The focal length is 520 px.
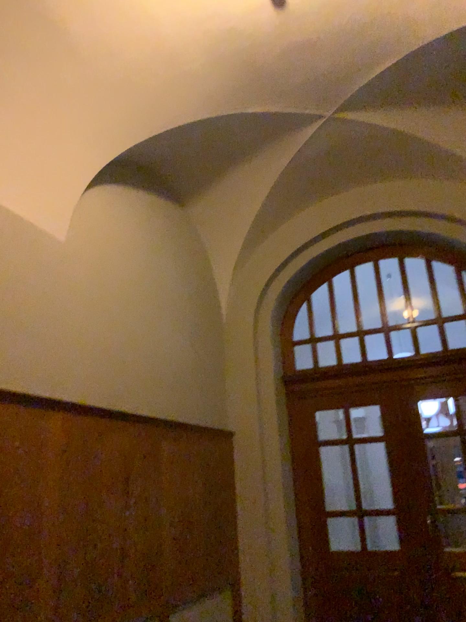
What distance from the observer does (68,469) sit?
10.2 feet

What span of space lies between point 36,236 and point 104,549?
202 centimetres

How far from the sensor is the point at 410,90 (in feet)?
13.9

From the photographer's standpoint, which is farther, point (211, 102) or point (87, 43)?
point (211, 102)

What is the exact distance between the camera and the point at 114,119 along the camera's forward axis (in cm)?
368

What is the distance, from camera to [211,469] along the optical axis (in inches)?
192

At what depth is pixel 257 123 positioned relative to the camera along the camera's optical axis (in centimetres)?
457

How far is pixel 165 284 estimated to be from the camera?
4.73 m

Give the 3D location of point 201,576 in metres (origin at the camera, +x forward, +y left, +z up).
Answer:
(4.34, 0.25, -2.26)

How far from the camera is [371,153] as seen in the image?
16.4 feet

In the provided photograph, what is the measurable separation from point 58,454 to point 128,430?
747 millimetres

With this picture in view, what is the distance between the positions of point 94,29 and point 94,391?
231 centimetres

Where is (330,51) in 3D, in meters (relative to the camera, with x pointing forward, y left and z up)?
(3.83, -0.72, 1.86)

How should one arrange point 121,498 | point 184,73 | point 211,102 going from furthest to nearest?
1. point 211,102
2. point 184,73
3. point 121,498

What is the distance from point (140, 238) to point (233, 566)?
3217 mm

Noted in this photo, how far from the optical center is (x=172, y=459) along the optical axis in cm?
423

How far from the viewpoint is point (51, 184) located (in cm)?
340

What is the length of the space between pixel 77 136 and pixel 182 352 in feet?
6.95

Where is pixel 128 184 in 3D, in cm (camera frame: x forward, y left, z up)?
(446, 89, 103)

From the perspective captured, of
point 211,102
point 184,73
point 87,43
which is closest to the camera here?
point 87,43

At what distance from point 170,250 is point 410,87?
8.21 feet

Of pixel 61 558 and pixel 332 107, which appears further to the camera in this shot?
pixel 332 107
